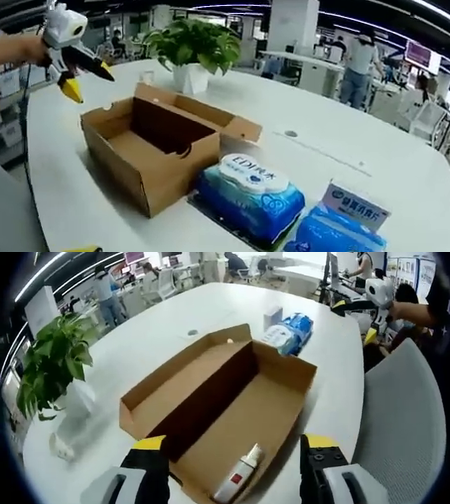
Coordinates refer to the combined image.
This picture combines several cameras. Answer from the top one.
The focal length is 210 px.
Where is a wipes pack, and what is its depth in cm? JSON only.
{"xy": [251, 198], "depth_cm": 26.1}
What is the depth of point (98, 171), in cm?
37.1
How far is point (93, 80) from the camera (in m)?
1.053
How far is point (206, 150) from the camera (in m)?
0.337
